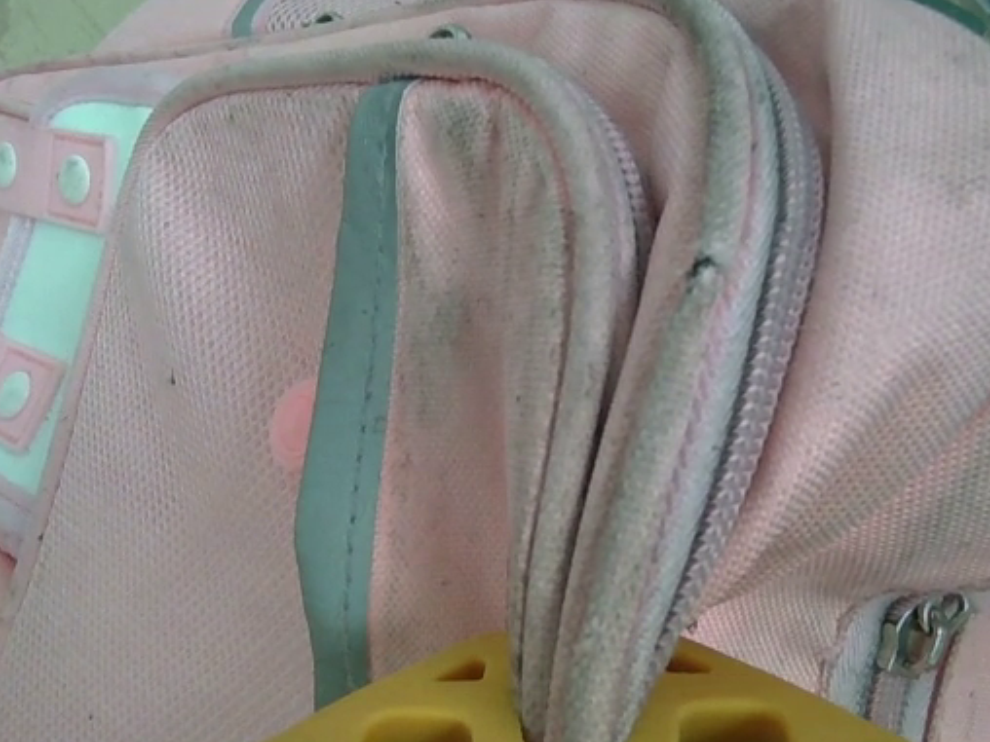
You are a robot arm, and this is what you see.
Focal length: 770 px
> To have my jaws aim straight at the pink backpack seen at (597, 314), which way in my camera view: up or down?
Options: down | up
up
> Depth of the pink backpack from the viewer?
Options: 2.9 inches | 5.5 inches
2.9 inches
